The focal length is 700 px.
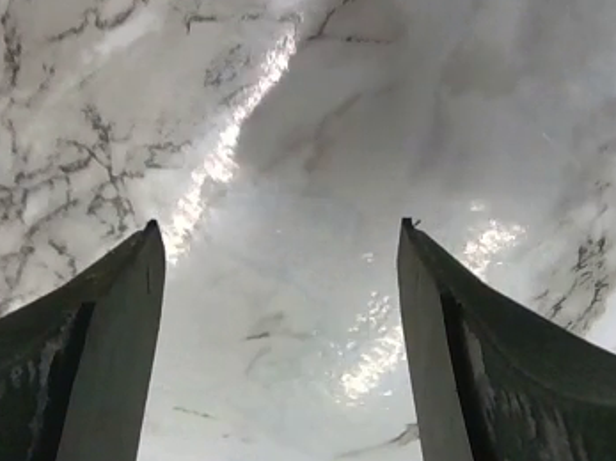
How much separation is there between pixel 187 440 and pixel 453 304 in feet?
0.468

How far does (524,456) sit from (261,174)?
0.386 ft

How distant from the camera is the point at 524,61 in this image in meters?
0.148

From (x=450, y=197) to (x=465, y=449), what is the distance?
0.083m

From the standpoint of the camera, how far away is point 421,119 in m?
0.159

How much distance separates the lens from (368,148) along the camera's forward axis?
0.165 m

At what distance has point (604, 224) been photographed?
0.526 feet

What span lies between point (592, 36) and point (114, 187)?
0.403 ft

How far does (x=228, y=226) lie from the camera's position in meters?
0.183

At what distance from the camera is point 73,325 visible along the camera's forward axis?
96 mm

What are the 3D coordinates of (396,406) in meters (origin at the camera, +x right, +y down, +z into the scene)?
(0.024, 0.048, 0.197)

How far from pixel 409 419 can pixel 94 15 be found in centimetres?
13.5

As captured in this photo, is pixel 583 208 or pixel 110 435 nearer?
pixel 110 435

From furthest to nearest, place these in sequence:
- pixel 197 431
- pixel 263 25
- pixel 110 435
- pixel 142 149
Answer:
pixel 197 431 → pixel 142 149 → pixel 263 25 → pixel 110 435

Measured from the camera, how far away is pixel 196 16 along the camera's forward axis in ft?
0.523

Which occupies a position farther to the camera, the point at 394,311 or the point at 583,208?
the point at 394,311

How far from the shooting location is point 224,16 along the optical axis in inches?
6.21

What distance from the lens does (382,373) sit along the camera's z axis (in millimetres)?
193

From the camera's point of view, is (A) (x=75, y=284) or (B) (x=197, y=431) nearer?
(A) (x=75, y=284)

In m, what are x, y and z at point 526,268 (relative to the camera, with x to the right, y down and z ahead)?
(0.053, 0.009, 0.170)

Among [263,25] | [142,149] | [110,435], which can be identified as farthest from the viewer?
[142,149]

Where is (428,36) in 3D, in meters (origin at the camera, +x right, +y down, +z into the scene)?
(0.027, -0.043, 0.150)

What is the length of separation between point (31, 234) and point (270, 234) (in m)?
0.072
